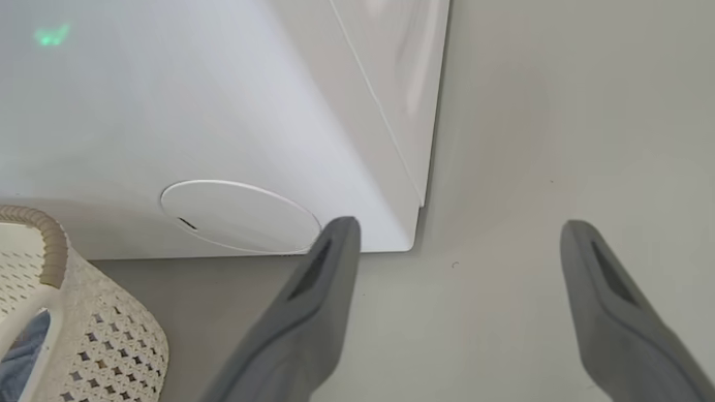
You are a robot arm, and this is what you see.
From where this photo was taken, how far away is the spot at pixel (112, 229)?
=> 16.8in
From where this photo was taken, how far away is the spot at pixel (635, 43)?
=> 16.5in
From where this photo was taken, how far away is the spot at pixel (299, 208)?
=> 13.7in
From where this photo was taken, how far away is the spot at pixel (12, 238)?
=> 16.5in
From where this photo was taken, how far away is the spot at pixel (60, 338)?
=> 13.2in
From where this photo was taken, how far away is the spot at pixel (109, 103)?
=> 11.3in
What's the depth to the spot at pixel (641, 78)?
=> 15.6in
How far is the spot at pixel (60, 338) to the spot at pixel (109, 103)?
=> 5.8in
